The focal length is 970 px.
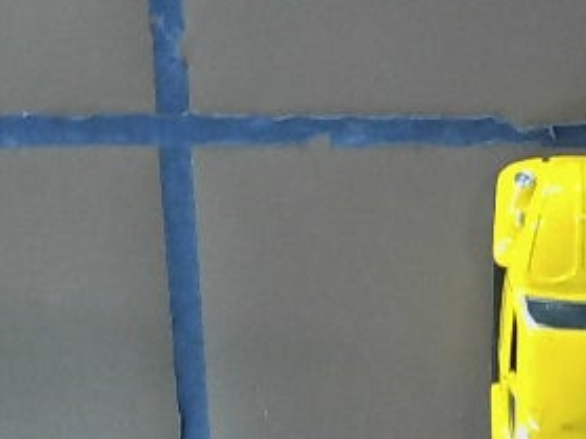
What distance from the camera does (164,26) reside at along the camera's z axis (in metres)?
0.295

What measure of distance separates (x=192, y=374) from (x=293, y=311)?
0.130 feet

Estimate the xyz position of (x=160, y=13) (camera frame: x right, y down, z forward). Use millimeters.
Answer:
(-38, -61, 294)

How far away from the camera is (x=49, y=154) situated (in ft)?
1.023

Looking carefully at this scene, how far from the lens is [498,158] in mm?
286

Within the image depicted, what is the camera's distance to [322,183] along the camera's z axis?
29.9 centimetres

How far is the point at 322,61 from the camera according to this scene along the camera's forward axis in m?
0.289

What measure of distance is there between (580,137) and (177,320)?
13.8 cm

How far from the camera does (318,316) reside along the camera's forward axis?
0.310m

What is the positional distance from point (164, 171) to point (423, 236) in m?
0.081

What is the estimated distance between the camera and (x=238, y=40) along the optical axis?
0.292 meters

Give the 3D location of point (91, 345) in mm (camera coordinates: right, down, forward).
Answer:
(-63, 40, 326)

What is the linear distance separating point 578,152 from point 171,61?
0.124 meters

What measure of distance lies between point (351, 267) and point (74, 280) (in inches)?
3.45

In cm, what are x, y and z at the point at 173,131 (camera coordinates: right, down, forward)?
(-3.6, -2.7, 30.3)

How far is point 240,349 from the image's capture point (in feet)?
1.043

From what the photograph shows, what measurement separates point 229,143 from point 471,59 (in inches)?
3.04

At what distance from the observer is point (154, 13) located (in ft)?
0.966
